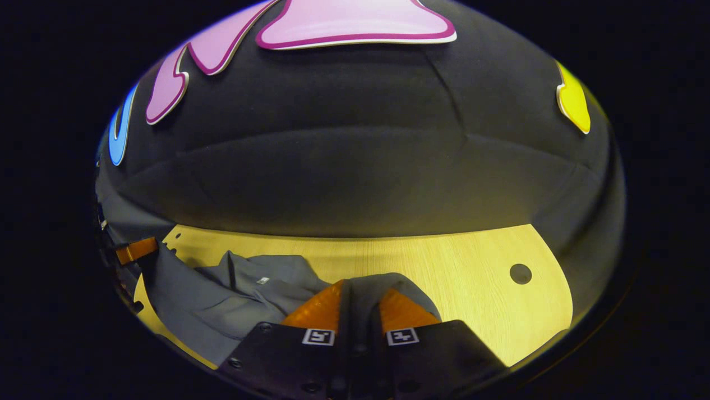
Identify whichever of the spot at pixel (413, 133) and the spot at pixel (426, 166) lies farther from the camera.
the spot at pixel (426, 166)
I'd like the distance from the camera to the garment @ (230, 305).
18.8 cm
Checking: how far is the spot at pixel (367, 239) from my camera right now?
33.5 cm
